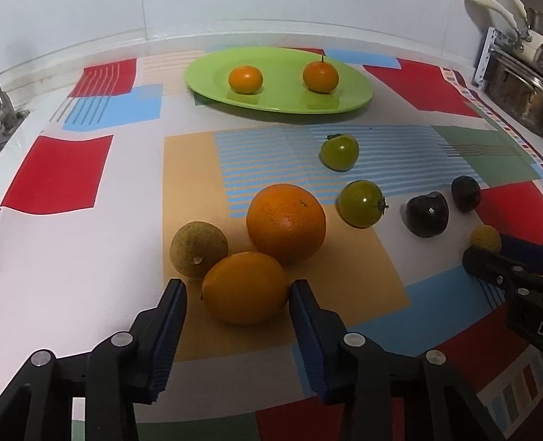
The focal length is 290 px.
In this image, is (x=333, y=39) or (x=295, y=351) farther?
(x=333, y=39)

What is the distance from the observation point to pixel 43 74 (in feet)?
0.954

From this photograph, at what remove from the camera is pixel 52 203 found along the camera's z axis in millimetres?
159

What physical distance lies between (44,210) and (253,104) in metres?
0.190

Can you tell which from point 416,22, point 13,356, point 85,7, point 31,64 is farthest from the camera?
point 416,22

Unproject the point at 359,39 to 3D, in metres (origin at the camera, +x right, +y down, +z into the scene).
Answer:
(0.162, -0.309, 0.403)

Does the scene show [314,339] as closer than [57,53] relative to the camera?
Yes

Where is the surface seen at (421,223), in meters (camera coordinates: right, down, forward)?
(0.096, 0.002, 0.162)

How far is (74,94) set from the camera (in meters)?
0.267

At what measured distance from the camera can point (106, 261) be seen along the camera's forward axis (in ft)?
0.456

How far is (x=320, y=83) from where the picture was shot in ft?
0.921

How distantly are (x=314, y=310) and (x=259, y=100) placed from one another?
226 millimetres

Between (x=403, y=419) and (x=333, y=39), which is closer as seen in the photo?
(x=403, y=419)

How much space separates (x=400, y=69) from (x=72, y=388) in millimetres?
565

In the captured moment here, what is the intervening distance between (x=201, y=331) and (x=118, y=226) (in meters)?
0.086

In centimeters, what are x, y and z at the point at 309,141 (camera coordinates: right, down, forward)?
(3.3, -6.6, 23.2)

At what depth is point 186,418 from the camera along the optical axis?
94 millimetres

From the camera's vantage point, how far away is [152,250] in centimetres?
14.8

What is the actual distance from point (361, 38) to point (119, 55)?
0.402 metres

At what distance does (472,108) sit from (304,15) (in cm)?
32.7

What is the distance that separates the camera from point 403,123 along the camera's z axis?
283 millimetres

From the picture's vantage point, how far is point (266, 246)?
134 mm

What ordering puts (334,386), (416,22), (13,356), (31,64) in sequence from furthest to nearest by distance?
(416,22) → (31,64) → (13,356) → (334,386)
